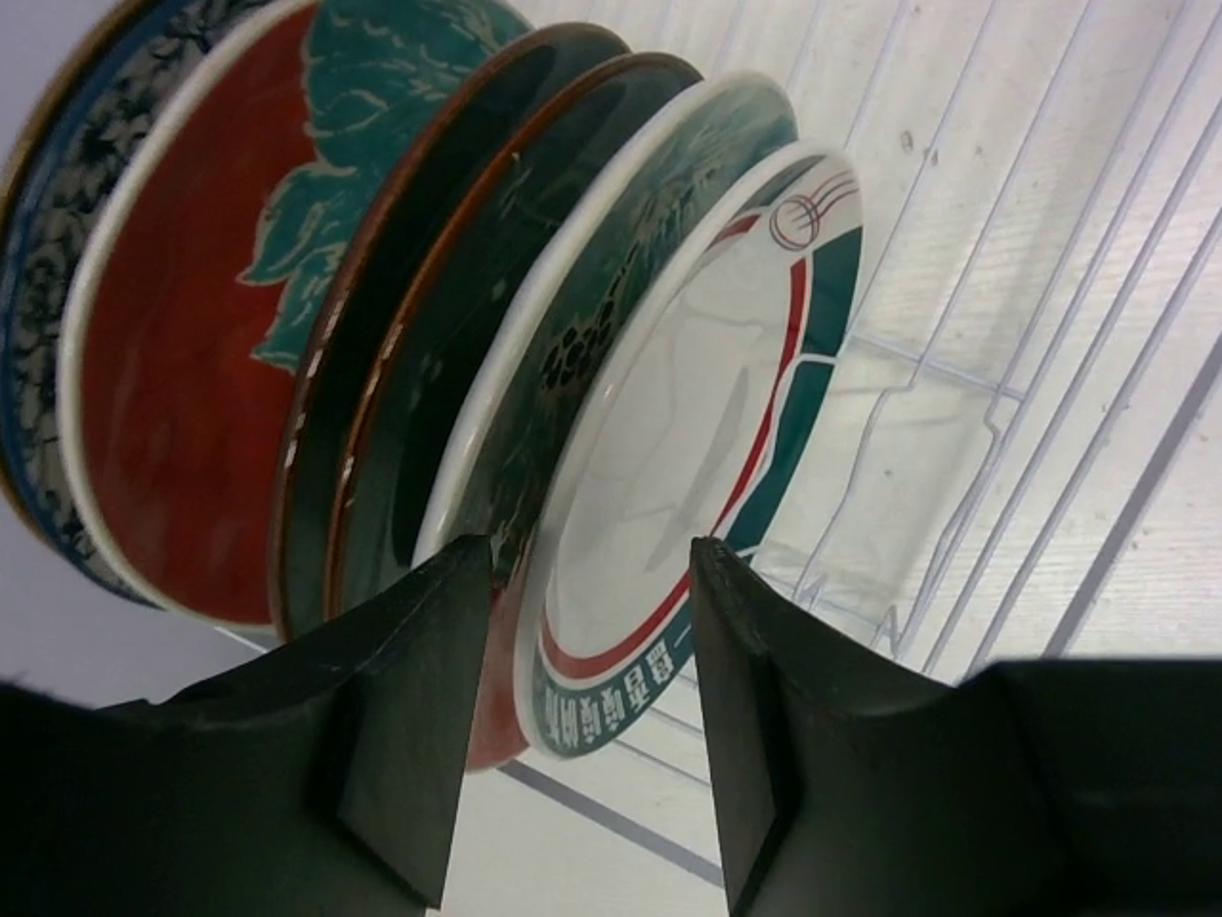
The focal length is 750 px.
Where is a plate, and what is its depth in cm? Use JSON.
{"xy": [694, 428], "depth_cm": 26.5}
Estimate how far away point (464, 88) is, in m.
0.150
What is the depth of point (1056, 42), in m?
0.281
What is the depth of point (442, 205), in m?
0.144
